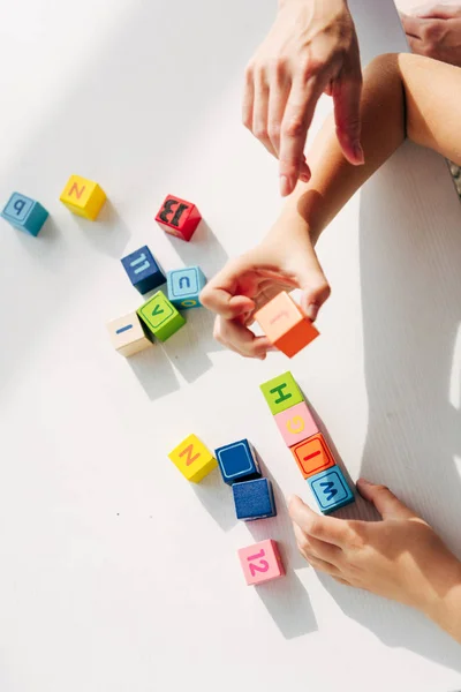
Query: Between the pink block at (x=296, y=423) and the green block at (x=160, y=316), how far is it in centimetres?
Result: 15.1 centimetres
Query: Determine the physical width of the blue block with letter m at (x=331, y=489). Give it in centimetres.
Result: 3.2 centimetres
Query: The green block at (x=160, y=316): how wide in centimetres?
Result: 2.9 centimetres
